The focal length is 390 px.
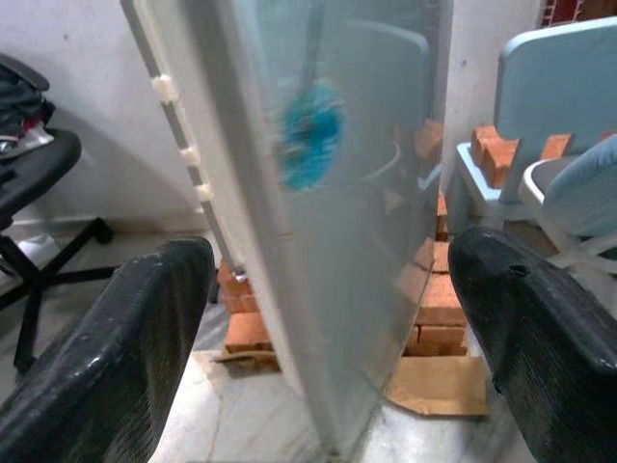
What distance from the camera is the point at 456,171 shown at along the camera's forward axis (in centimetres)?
105.9

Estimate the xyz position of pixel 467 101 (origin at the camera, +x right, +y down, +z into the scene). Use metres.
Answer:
(0.403, -0.337, 1.018)

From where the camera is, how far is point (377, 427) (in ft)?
2.63

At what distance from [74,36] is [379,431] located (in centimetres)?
120.0

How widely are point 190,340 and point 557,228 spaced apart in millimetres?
632

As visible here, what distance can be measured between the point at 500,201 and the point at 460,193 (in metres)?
0.19

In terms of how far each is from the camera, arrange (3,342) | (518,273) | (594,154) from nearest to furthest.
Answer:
(518,273) → (594,154) → (3,342)

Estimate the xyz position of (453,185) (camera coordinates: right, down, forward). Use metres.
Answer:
(0.390, -0.126, 1.082)

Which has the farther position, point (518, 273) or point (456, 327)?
point (456, 327)

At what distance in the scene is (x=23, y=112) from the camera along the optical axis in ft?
3.10

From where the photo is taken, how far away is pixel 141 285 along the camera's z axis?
0.07 m

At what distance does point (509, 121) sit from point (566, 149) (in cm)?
14.6

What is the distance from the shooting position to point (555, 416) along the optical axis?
64 millimetres

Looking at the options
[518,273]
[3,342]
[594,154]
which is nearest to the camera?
[518,273]

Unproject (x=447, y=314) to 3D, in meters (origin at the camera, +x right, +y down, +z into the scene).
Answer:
(0.274, 0.170, 0.792)

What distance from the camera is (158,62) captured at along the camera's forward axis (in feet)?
1.93

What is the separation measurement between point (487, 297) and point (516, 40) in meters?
0.68

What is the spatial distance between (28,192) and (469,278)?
106.6 cm

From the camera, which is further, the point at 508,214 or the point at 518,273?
the point at 508,214

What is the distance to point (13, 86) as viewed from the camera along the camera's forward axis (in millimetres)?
948

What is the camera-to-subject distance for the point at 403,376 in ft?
2.67

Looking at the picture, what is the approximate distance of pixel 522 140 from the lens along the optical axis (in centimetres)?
73.5
